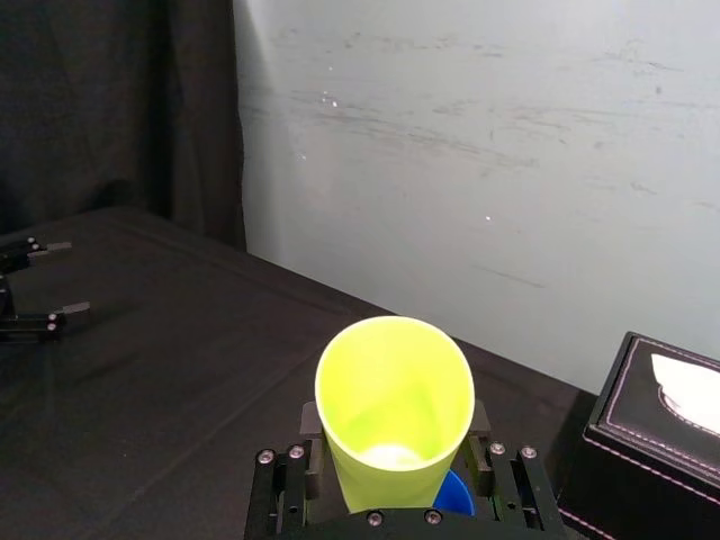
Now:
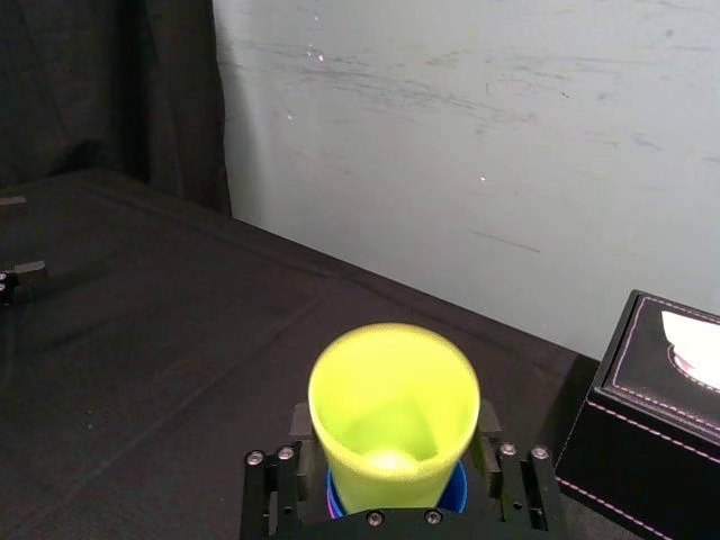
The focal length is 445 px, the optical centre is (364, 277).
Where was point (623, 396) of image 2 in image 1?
[616, 433]
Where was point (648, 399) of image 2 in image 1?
[639, 437]
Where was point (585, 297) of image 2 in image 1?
[589, 332]
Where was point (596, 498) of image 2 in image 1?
[597, 530]
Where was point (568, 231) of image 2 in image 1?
[571, 268]
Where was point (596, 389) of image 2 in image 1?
[591, 427]
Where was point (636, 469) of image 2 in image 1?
[630, 502]
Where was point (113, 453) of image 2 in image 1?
[146, 481]
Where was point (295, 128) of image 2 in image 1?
[309, 168]
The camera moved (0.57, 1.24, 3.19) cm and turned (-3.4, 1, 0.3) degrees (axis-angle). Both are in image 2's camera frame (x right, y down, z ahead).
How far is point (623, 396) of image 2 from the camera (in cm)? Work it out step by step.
In image 1: (616, 433)
Lens distortion: small
Without the rotation = (616, 433) rotated by (3.4, -1, -0.3) degrees = (602, 401)
Shift in x = 602 - 623 = -21 px
Pixels from centre = 602 - 364 = 238 px
Depth = (focal length * move right - pixels from centre * move ahead) / shift = (445 * 0.57 - 238 * 3.19) / (-21) = (253.65 - 759.22) / (-21) = -505.57 / (-21) = 24.1 cm
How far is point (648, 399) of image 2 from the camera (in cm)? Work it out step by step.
In image 1: (639, 437)
Lens distortion: small
Without the rotation = (639, 437) rotated by (3.4, -1, -0.3) degrees = (624, 405)
Shift in x = 624 - 648 = -24 px
Pixels from centre = 624 - 364 = 260 px
Depth = (focal length * move right - pixels from centre * move ahead) / shift = (445 * 0.57 - 260 * 3.19) / (-24) = (253.65 - 829.4) / (-24) = -575.75 / (-24) = 24.0 cm
